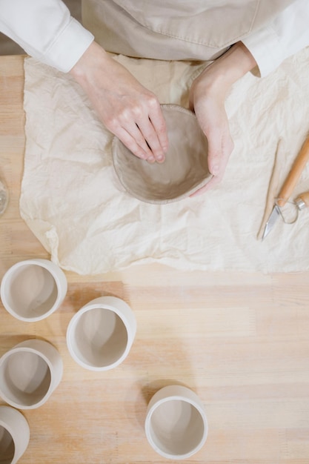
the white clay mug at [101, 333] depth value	80.4cm
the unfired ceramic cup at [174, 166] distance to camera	81.0cm
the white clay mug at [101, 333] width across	8.1cm
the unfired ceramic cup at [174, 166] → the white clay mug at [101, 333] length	22.8cm
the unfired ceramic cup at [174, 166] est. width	11.8cm
